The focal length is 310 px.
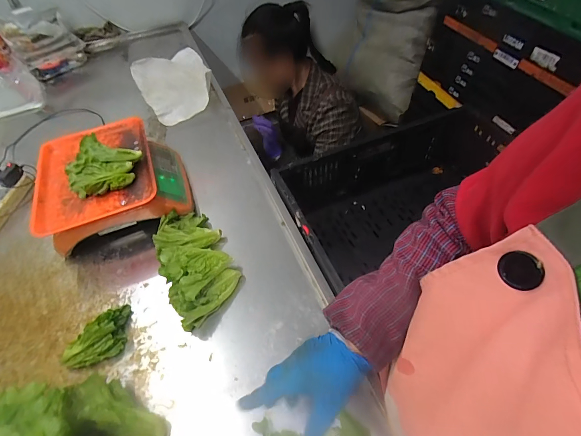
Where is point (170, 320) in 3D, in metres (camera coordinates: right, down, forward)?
(-0.224, 0.192, 0.588)

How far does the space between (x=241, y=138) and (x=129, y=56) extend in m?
0.852

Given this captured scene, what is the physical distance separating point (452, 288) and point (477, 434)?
0.090 meters

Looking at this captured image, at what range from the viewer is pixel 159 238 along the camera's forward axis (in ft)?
2.078

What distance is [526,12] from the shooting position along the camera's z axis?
2.509ft

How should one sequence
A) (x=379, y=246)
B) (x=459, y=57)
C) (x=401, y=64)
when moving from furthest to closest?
(x=401, y=64)
(x=459, y=57)
(x=379, y=246)

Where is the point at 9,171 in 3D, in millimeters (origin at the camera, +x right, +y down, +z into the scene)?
(-690, -113, 772)

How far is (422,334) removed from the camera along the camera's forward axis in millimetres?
269

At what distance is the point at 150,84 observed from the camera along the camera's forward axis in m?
1.045

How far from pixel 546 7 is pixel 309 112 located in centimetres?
63.2

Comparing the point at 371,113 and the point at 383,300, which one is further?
the point at 371,113

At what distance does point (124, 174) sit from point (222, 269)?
27.8 centimetres

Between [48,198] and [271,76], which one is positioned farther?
[271,76]

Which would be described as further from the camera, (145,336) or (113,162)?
(113,162)

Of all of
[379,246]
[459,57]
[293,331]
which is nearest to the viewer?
[293,331]

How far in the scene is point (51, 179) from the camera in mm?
678

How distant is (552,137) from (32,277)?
86.5 cm

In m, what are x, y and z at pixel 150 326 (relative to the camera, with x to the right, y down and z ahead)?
(-0.261, 0.202, 0.585)

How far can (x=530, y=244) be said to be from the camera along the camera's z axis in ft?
0.623

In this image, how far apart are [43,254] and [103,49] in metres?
1.006

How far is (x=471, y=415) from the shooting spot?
0.197 m

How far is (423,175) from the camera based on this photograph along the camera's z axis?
1003 millimetres

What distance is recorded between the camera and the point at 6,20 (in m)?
1.078
